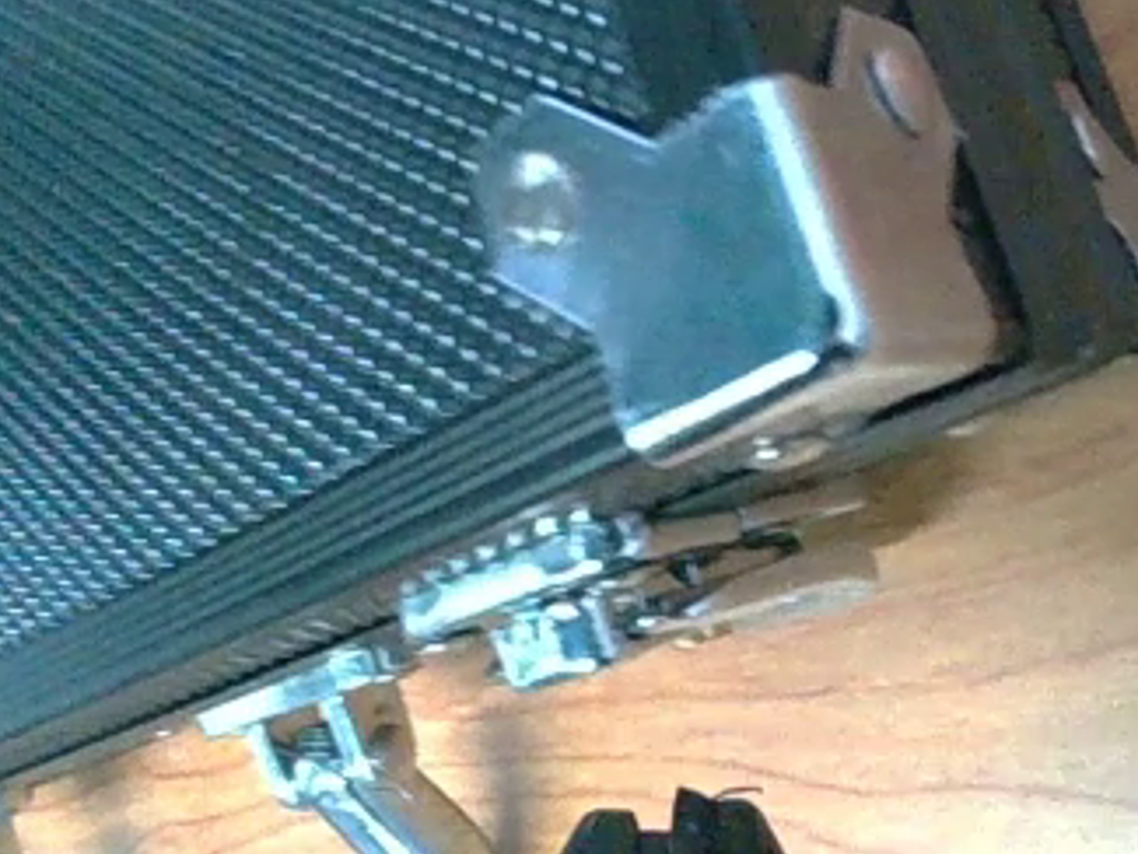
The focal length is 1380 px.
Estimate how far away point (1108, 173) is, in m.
0.11
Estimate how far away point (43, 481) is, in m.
0.12
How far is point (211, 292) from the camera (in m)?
0.10
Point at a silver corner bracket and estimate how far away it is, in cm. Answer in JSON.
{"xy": [765, 271], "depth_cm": 7.1}
